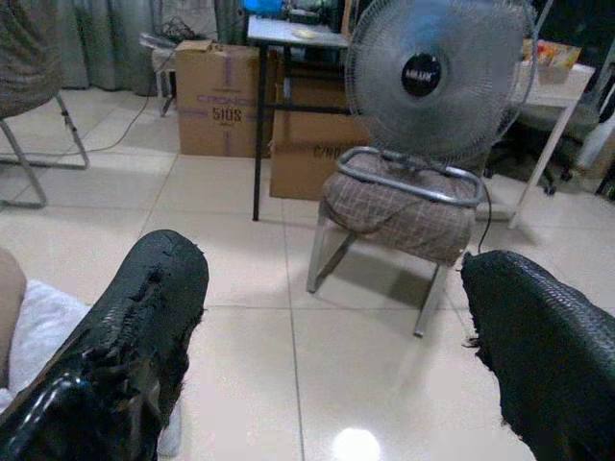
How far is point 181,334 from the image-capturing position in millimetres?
75

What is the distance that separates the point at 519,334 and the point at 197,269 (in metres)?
0.072

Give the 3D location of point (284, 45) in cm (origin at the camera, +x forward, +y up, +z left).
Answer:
(119.3, 55.4, 6.6)

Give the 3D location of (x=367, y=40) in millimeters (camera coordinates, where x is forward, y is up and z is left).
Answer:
(970, 463, -152)

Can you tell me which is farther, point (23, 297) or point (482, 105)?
point (482, 105)

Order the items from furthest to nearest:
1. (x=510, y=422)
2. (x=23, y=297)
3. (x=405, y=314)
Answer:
(x=405, y=314) > (x=23, y=297) > (x=510, y=422)

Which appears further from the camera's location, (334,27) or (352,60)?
(334,27)

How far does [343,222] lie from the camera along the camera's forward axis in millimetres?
1011

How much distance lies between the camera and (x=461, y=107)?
36.09 inches

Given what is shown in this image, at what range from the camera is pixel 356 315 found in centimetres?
117.5

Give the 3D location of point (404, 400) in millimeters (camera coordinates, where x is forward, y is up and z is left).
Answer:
(957, -426, -239)

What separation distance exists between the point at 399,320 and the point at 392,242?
309 millimetres

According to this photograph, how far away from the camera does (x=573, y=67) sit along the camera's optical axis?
1303 mm

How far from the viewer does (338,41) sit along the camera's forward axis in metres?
1.245

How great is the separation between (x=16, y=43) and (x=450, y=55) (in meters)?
1.310

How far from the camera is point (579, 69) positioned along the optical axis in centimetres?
129.3

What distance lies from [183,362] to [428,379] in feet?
3.483

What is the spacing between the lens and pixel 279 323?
3.689 ft

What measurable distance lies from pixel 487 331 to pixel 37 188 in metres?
1.736

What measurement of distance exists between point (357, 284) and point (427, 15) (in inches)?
30.93

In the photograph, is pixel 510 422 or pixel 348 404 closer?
pixel 510 422

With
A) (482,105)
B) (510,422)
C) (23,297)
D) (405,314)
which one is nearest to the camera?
(510,422)

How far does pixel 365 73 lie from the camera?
0.993 metres
